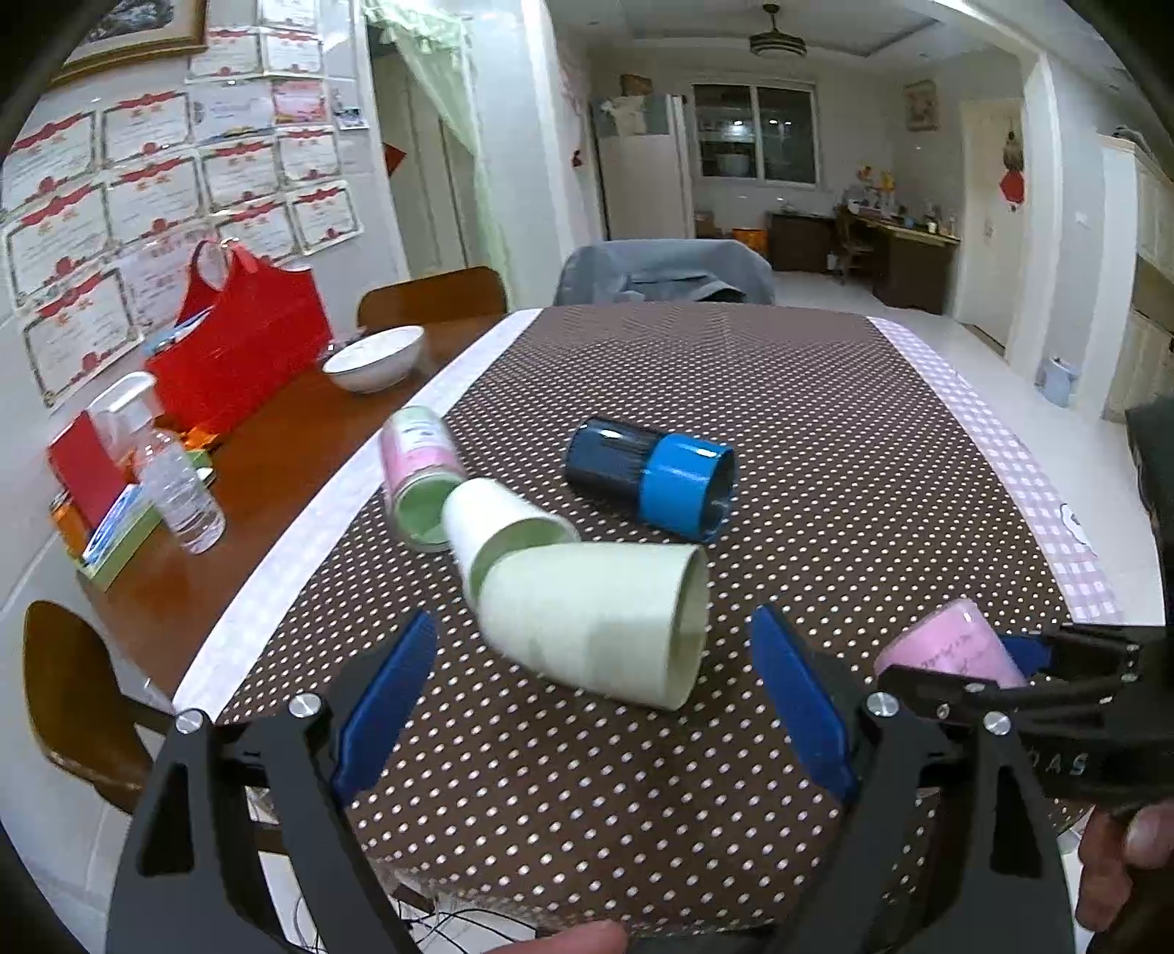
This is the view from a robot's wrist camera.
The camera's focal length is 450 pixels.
Suppose the camera faces due south. Is the white cup near (613, 621) on the east or west side of the pink cup near (955, 641)?
East

From the camera's viewpoint, on which side of the pink cup near (955, 641) is the white cup near (613, 621) located: right or left?
Left

